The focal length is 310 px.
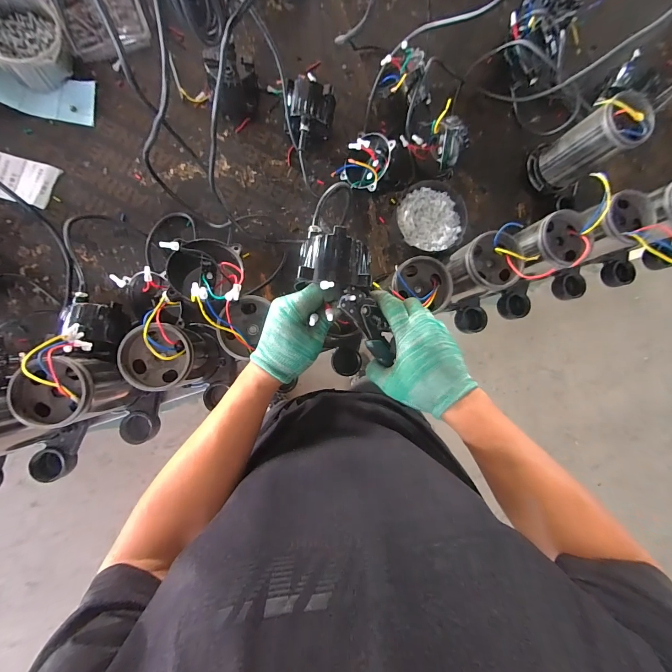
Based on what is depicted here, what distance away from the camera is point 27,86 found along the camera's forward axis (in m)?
0.551

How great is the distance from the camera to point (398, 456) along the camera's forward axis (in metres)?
0.328

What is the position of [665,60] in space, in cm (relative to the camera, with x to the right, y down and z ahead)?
(79.4, -66.4, 75.3)

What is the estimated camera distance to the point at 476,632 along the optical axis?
0.172 m

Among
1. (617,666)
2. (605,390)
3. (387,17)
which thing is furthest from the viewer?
(605,390)

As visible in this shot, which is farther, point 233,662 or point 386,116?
point 386,116

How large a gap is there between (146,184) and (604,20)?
112.7 centimetres

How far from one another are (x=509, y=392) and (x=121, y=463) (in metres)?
1.779

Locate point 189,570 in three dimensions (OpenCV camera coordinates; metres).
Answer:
(-0.109, 0.174, 0.233)

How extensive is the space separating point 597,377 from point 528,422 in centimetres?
39.8

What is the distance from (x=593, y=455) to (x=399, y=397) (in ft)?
6.080

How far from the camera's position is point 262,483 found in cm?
31.7

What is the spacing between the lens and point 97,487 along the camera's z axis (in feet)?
4.187

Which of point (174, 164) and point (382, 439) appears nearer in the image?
point (382, 439)

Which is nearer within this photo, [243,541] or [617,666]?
[617,666]

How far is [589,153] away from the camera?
573mm

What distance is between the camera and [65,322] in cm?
46.0

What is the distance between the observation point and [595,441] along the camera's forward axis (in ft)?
5.293

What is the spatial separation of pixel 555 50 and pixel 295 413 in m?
0.855

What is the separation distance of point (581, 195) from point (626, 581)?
71.4 cm

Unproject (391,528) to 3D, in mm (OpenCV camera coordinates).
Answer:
(42, 148, 241)

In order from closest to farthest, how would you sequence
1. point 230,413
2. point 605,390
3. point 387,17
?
point 230,413 < point 387,17 < point 605,390

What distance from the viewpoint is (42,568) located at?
124.0 cm
